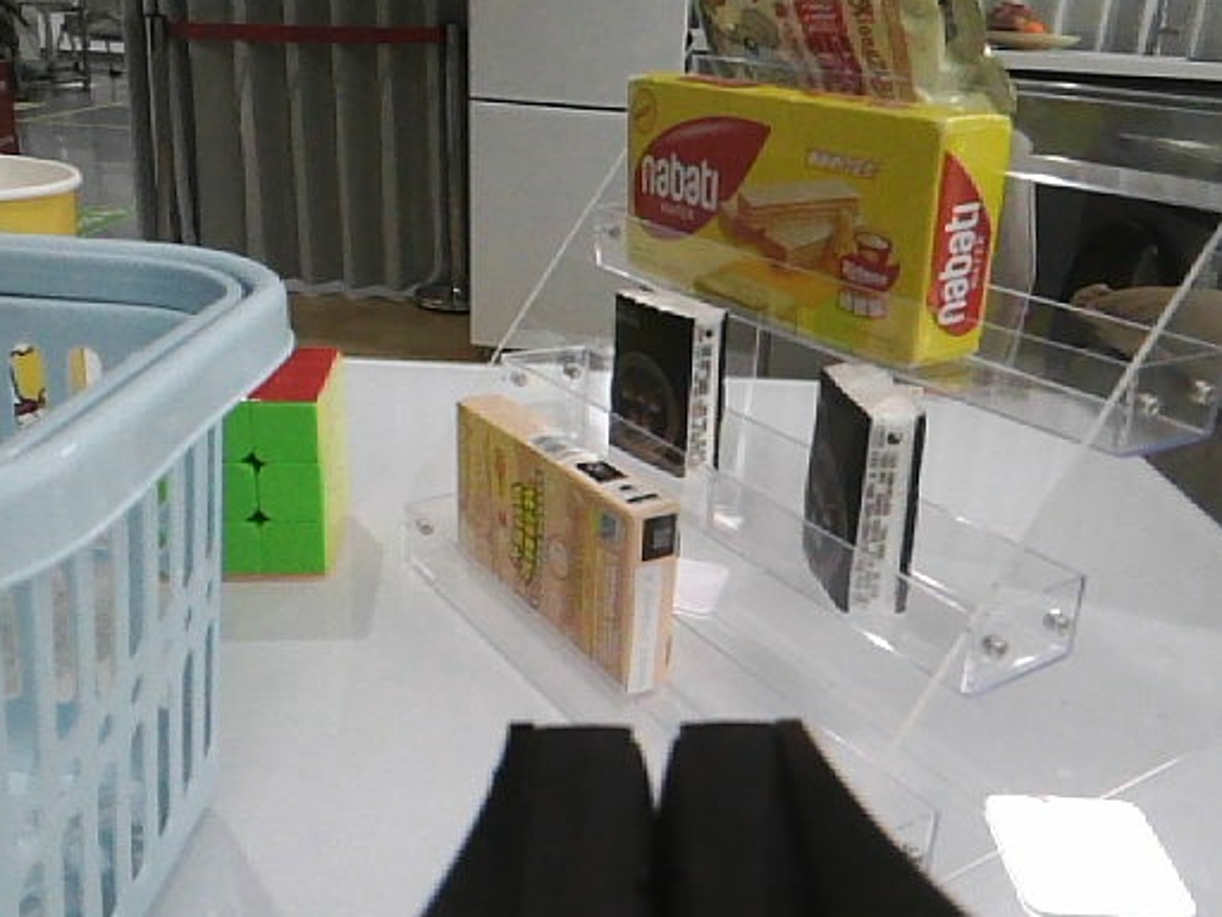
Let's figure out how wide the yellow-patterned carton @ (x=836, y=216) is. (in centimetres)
I'd say 9.1 cm.
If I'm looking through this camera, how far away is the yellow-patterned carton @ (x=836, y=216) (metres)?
Around 0.457 m.
